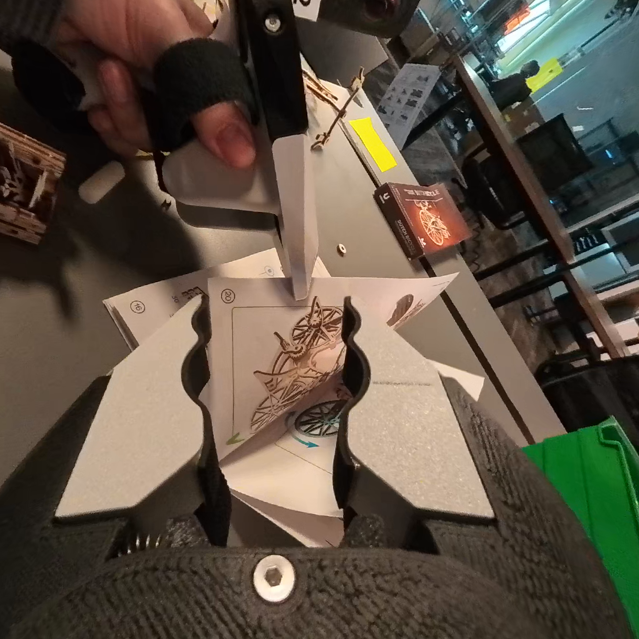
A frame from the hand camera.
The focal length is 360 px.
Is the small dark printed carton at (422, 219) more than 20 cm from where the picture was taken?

yes

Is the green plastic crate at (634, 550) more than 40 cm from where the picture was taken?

no

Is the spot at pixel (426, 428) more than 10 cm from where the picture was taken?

no

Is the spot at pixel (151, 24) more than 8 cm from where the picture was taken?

yes

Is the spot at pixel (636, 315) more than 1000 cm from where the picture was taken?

no

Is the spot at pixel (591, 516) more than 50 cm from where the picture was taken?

no

